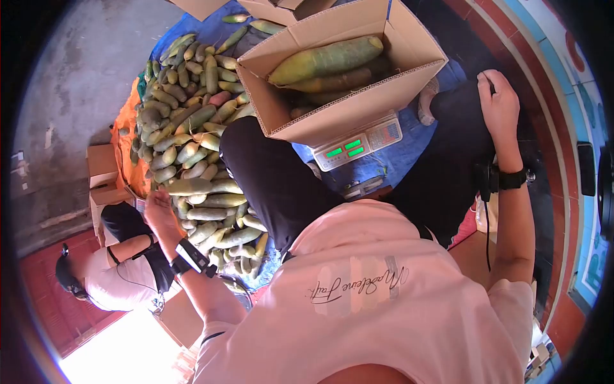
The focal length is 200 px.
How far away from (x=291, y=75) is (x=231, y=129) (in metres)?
0.180

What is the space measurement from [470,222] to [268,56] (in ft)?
3.225

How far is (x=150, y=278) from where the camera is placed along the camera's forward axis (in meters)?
0.699

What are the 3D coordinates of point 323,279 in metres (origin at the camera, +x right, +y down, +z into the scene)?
(0.014, 0.109, 0.227)

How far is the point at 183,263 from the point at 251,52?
1.412ft

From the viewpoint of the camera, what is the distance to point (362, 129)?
0.617 metres

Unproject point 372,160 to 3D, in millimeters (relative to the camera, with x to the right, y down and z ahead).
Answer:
(222, -115, 701)

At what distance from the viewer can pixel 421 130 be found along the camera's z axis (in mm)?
652

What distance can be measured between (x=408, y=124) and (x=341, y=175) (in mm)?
336

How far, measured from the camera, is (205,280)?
315 millimetres

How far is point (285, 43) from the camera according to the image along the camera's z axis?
0.314m

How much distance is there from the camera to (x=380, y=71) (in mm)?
438

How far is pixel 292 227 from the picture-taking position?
0.425 m

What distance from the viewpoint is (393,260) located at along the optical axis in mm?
208

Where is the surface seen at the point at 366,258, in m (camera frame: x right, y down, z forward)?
(0.067, 0.083, 0.227)

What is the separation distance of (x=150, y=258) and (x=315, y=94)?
3.454 ft

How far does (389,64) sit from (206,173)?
0.768 metres

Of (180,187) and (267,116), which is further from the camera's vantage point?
(180,187)

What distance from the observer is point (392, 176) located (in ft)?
2.311
